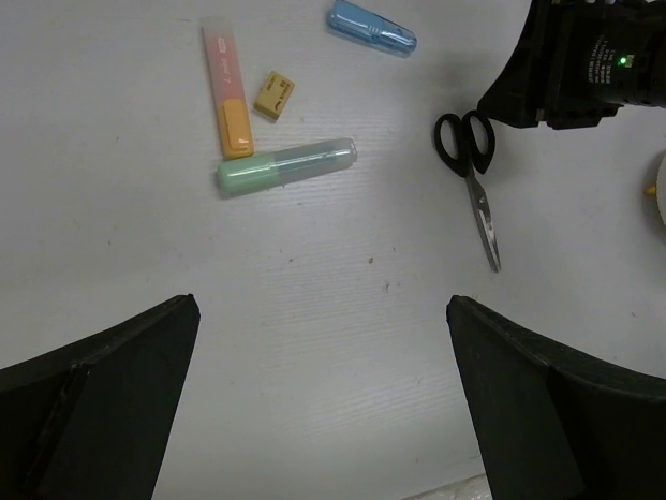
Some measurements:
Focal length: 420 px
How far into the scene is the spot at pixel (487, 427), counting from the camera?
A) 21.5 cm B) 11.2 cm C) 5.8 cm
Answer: B
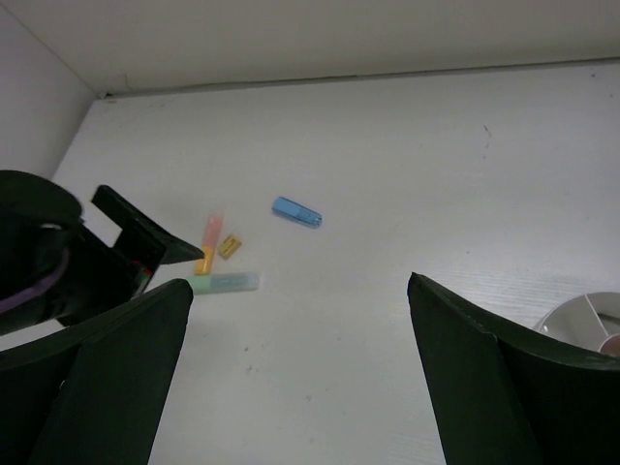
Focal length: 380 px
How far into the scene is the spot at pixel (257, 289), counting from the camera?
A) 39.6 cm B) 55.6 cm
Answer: B
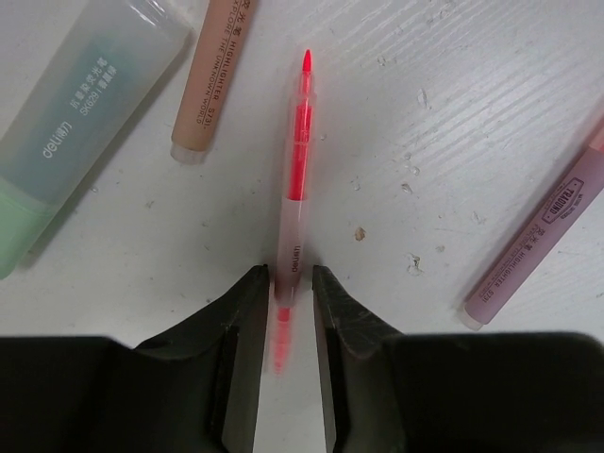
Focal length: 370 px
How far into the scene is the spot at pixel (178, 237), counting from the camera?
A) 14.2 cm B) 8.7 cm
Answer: A
